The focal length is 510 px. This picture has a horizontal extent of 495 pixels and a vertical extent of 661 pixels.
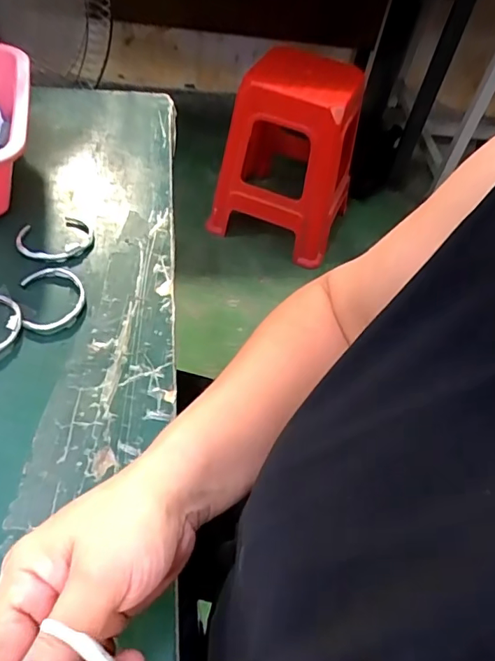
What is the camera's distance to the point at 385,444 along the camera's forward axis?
194mm

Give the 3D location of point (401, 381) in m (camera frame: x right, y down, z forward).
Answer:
(0.062, 0.020, 0.204)

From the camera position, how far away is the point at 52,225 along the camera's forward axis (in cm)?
49.0

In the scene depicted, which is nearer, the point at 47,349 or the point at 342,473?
the point at 342,473

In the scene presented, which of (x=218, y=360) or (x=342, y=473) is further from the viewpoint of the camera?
(x=218, y=360)

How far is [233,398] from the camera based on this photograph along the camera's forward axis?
0.30 metres

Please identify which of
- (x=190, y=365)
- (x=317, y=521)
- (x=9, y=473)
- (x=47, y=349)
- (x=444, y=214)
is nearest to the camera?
(x=317, y=521)

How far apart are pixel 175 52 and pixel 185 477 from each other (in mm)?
1773

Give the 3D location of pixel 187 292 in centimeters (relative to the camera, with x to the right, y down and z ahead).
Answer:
(-16.8, -10.6, 142.6)

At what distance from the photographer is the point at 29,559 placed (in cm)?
21.7

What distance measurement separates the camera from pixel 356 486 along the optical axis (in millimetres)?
195

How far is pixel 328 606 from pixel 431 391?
0.09 metres

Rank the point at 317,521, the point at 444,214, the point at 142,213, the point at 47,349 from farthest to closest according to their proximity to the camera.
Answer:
the point at 142,213 → the point at 47,349 → the point at 444,214 → the point at 317,521

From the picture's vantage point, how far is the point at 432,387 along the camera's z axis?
0.629ft

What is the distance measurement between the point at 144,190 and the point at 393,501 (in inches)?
17.20

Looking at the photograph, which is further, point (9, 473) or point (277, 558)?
point (9, 473)

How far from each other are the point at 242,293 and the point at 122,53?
3.061 feet

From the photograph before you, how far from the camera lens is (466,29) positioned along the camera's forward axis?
173.4cm

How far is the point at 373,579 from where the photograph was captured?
0.571 feet

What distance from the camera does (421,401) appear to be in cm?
19.2

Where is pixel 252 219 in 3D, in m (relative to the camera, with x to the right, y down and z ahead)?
(0.013, -0.320, 1.478)

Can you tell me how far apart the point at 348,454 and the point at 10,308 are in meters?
0.32

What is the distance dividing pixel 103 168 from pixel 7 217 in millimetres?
115
